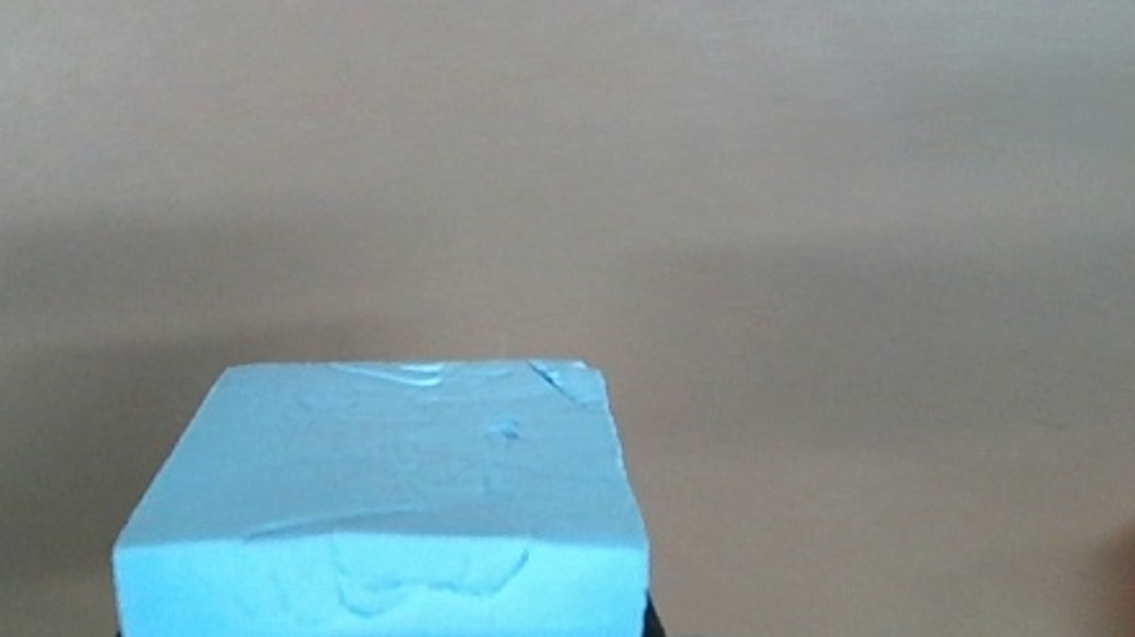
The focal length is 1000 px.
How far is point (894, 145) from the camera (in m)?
0.327
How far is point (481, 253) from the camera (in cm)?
33.2
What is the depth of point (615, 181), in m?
0.329
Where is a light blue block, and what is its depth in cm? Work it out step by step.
Position in the image: (386, 563)
Opposite edges: (119, 597), (645, 597)
Size in pixels = 645 − 119 = 526 px
True size ≈ 6.0 cm
Depth = focal length × true size ÷ size in pixels = 1000 × 6.0 ÷ 526 = 11.4 cm
